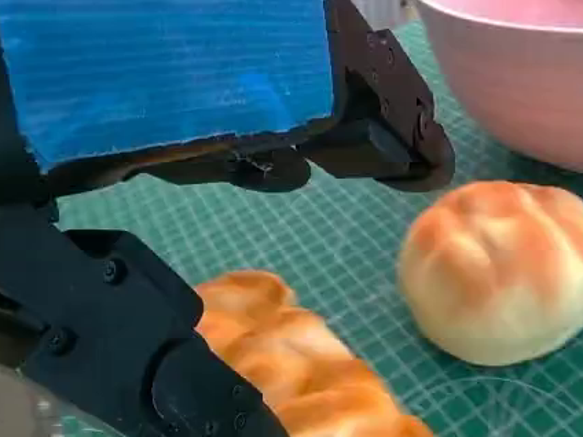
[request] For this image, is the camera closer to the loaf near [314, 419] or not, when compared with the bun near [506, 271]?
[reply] Yes
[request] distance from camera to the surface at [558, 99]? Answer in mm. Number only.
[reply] 202
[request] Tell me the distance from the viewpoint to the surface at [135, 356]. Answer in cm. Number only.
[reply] 8.5
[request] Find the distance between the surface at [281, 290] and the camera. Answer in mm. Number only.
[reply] 197
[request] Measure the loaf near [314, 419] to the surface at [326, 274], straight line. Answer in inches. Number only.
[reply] 4.5
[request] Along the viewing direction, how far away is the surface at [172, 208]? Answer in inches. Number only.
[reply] 13.0
